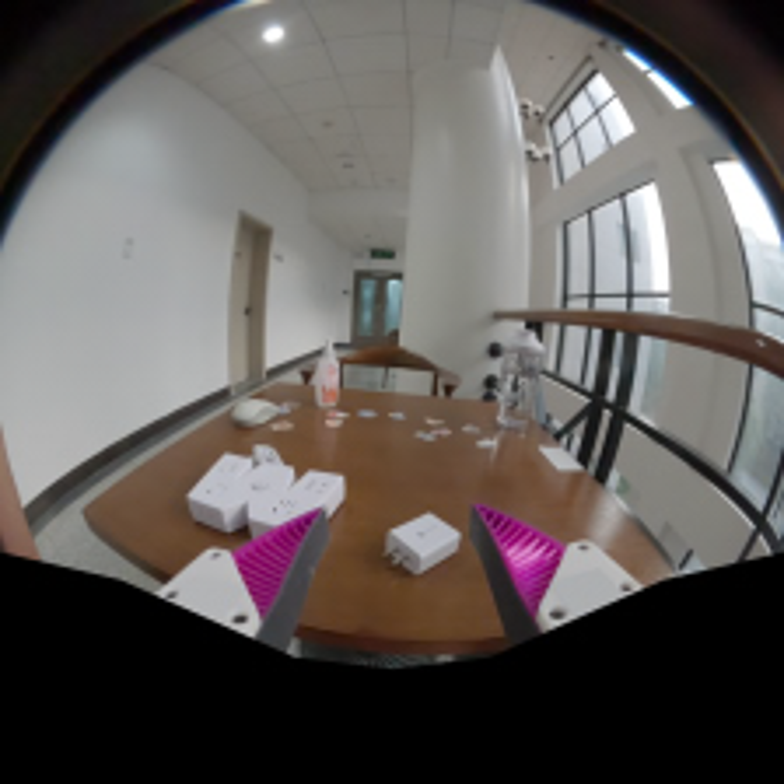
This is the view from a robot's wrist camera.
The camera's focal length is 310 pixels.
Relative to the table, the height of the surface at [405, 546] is 2.2cm.
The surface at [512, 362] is 13.8cm above the table.
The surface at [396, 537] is 2.4cm above the table.
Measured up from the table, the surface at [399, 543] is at 2.0cm.
